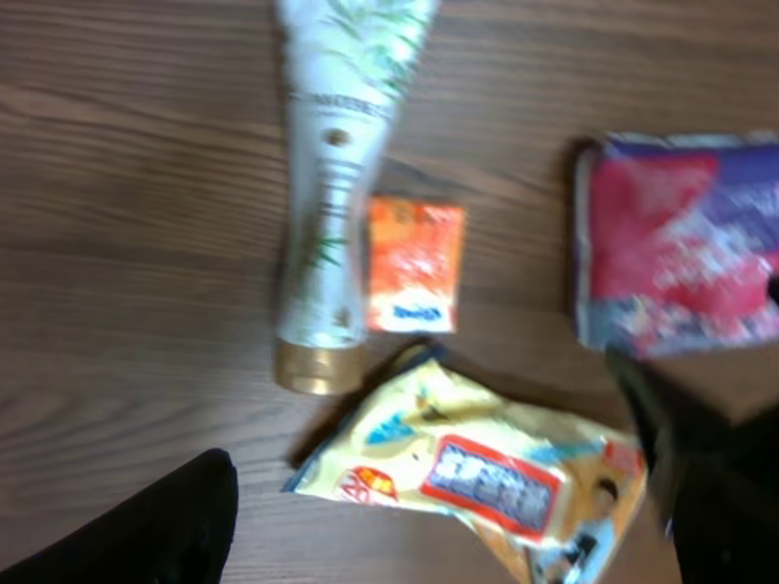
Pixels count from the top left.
Relative to the camera, the small orange sachet sits at a depth of 0.28 meters.
In reality, the small orange sachet is 0.05 meters wide.
Along its longest axis, the small orange sachet measures 0.07 meters.
The camera sees the snack bag at 442,448 at a depth of 0.32 meters.
